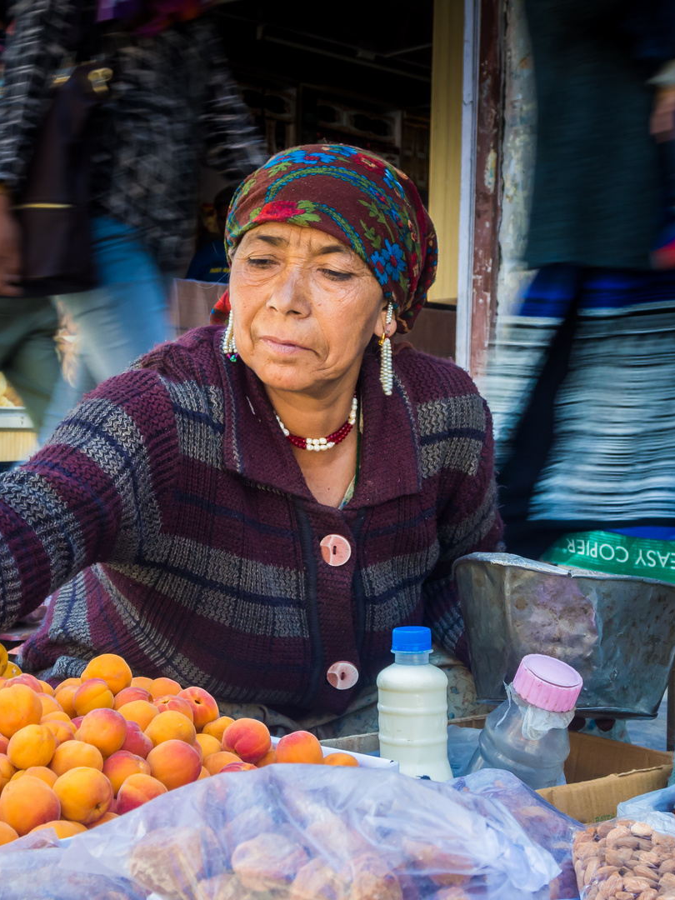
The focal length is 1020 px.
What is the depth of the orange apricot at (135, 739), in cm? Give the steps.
Edge pixels: (125, 735), (153, 747)
Real size: about 3.2 cm
Apparent size = sqrt((153 - 125)^2 + (747 - 735)^2) = 30 px
Depth = focal length * real size / apparent size = 1020 * 3.2 / 30 = 108.8 cm
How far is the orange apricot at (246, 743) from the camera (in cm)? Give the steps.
Edge pixels: (227, 726), (268, 751)
Real size: about 5.5 cm
Apparent size = sqrt((268 - 227)^2 + (751 - 726)^2) = 48 px
Depth = focal length * real size / apparent size = 1020 * 5.5 / 48 = 116.9 cm
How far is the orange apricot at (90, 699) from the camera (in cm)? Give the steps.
Edge pixels: (73, 698), (113, 698)
Real size: about 4.7 cm
Apparent size = 113 - 73 = 40 px
Depth = focal length * real size / apparent size = 1020 * 4.7 / 40 = 119.8 cm
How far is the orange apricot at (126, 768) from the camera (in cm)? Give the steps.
Edge pixels: (108, 779), (143, 758)
Real size: about 4.2 cm
Apparent size = sqrt((143 - 108)^2 + (779 - 758)^2) = 41 px
Depth = focal length * real size / apparent size = 1020 * 4.2 / 41 = 104.5 cm
